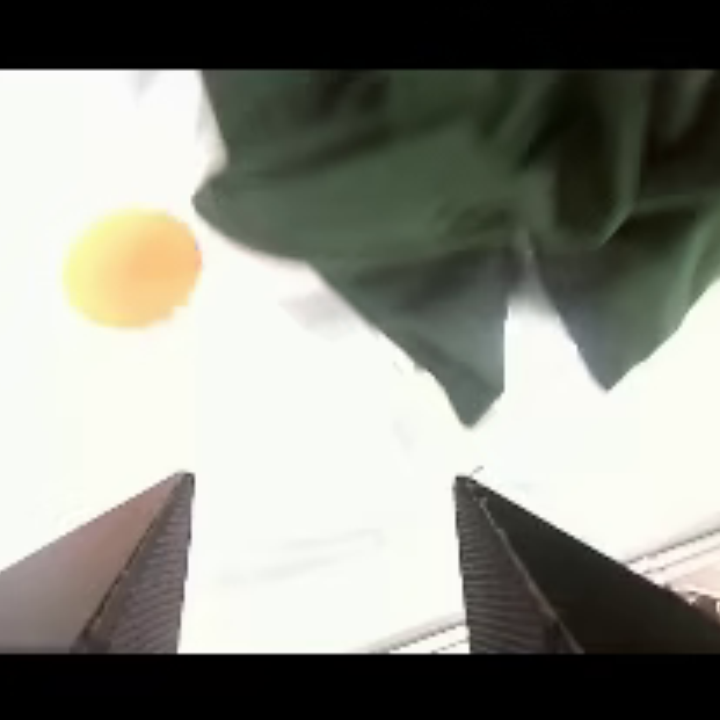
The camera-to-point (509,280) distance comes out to 28cm.
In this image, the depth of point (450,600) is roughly 35cm.
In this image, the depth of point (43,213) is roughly 21cm.
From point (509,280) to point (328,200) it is 8cm.
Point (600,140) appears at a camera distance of 27cm.
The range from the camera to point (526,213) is 27cm.
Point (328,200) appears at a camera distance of 24cm.
